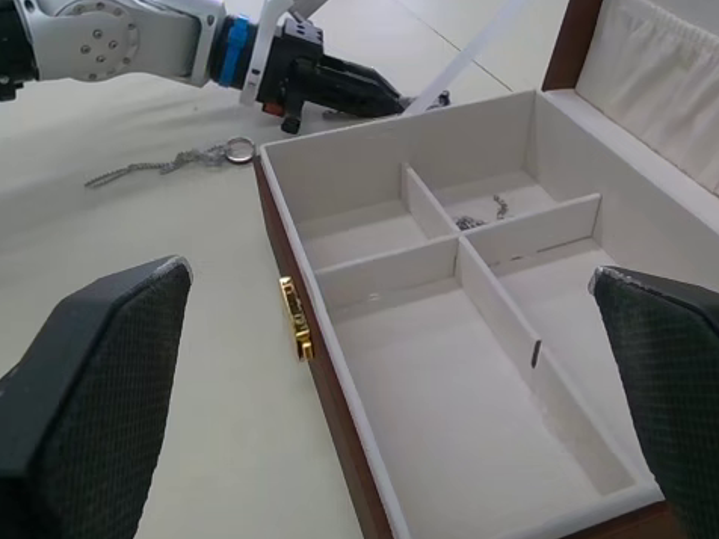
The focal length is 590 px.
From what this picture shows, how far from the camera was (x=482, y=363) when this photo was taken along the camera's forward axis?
10.27 inches

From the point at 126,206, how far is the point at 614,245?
0.29 meters

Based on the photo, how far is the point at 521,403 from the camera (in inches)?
9.64

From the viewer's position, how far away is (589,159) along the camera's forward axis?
30.2 cm

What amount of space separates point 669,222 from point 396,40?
14.07 inches

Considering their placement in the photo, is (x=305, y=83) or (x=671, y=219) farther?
(x=305, y=83)

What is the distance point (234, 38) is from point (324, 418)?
26.5cm

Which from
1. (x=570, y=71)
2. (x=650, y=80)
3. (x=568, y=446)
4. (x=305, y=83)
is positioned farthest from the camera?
(x=305, y=83)

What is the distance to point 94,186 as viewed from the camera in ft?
1.26

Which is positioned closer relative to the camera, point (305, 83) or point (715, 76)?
point (715, 76)

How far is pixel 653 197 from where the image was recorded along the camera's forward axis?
0.26 meters

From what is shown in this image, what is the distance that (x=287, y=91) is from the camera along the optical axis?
1.297ft

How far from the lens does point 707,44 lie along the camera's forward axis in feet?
0.83

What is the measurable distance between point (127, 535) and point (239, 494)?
161 millimetres

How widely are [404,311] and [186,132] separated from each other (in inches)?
9.56

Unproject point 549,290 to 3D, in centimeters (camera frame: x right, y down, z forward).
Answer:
(9.3, 1.1, 29.1)

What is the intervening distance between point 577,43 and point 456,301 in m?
0.17

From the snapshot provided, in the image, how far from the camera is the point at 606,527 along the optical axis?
0.16m

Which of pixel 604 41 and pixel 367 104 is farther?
pixel 367 104

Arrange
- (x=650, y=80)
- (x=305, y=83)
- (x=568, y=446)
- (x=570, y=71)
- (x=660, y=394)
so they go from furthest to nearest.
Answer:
(x=305, y=83) → (x=570, y=71) → (x=650, y=80) → (x=568, y=446) → (x=660, y=394)

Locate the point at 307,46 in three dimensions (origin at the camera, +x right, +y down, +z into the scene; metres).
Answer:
(-0.036, -0.150, 0.388)

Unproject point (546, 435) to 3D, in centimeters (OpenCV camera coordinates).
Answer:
(7.3, 6.5, 23.4)

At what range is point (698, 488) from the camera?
0.08 meters
